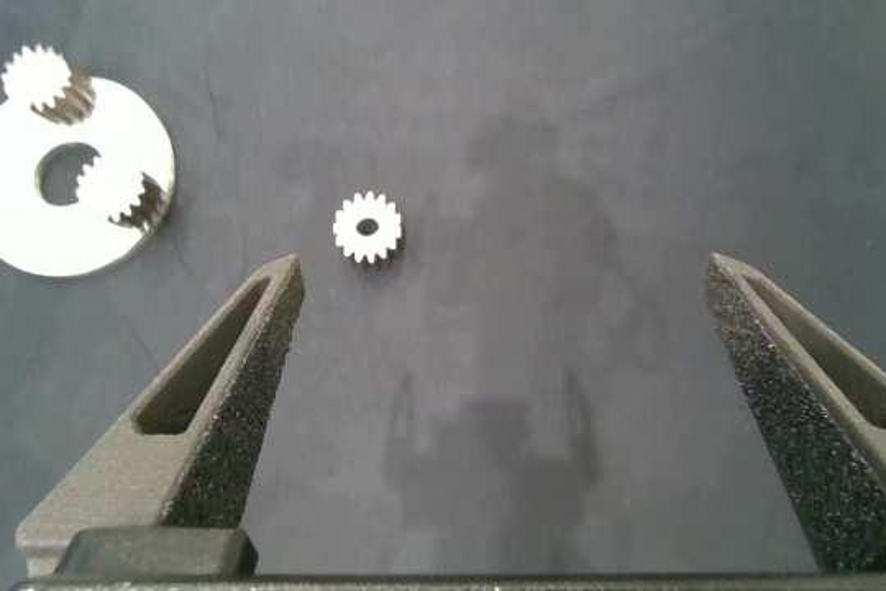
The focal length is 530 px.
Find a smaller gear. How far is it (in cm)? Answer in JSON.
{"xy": [365, 229], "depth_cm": 33.5}
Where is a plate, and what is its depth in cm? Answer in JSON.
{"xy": [20, 230], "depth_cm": 35.2}
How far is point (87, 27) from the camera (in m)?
0.385
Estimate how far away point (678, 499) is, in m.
0.317
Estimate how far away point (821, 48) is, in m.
0.364
